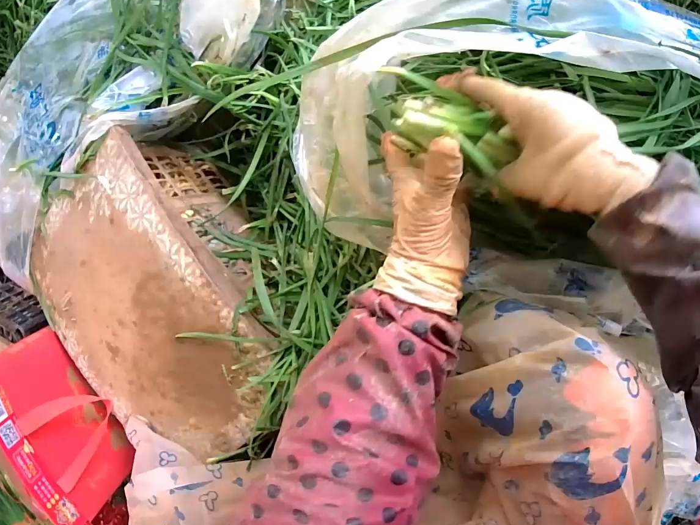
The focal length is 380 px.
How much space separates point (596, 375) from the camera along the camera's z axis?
18.1cm

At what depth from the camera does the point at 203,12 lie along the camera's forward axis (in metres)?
0.367

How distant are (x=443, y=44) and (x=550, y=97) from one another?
0.099 m

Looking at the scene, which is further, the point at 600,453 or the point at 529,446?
the point at 529,446

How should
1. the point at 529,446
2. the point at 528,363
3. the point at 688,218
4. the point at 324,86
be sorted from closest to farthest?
1. the point at 688,218
2. the point at 529,446
3. the point at 528,363
4. the point at 324,86

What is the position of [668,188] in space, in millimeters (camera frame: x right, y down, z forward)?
(177, -47, 153)

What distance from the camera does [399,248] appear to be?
0.259 metres

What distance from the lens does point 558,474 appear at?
0.183 meters

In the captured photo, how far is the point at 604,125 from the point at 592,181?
0.166ft

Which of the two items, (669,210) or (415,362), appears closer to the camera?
(669,210)

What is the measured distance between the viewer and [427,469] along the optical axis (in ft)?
0.772

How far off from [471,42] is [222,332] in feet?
1.235

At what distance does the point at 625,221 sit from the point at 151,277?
459 mm

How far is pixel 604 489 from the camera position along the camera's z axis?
160mm

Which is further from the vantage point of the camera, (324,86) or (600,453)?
(324,86)

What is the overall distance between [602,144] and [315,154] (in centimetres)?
23.1

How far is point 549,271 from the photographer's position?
1.092 ft

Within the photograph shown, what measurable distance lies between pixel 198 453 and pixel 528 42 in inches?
24.92

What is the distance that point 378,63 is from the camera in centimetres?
26.0

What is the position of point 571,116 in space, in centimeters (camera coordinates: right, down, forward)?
(13.9, -10.0, 20.0)

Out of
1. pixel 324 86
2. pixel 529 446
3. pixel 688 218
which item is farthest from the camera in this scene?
pixel 324 86

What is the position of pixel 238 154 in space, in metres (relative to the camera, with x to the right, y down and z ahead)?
(-0.196, -0.184, 0.605)

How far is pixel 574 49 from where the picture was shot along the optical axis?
240 millimetres
